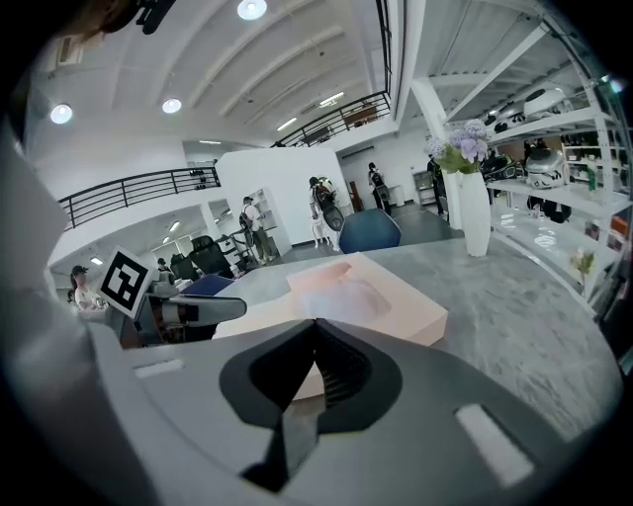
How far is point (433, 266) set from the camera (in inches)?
13.24

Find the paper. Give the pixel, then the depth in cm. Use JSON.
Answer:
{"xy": [341, 295], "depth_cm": 35.1}

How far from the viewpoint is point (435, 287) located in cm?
27.0

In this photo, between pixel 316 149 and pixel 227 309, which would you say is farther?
pixel 316 149

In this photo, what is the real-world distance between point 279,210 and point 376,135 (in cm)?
342.2

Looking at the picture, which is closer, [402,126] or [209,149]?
[402,126]

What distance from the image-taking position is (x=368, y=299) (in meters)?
0.292

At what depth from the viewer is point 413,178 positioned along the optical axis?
4.111 meters

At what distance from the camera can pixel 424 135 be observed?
343.0 cm

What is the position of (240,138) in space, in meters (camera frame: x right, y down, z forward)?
(-3.272, -4.693, 5.198)

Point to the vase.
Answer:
(475, 212)

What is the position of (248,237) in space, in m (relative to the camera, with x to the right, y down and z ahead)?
(-1.895, -0.282, 3.948)

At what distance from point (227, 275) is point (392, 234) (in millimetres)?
1886

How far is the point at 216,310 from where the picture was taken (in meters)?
0.156

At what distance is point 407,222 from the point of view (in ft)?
9.889

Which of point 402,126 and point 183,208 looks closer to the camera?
point 402,126

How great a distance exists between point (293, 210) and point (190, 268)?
290.8 centimetres

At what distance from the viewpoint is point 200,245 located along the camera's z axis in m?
1.707

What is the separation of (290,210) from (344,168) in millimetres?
2625

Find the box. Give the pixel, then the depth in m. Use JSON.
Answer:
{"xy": [415, 320], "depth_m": 0.167}
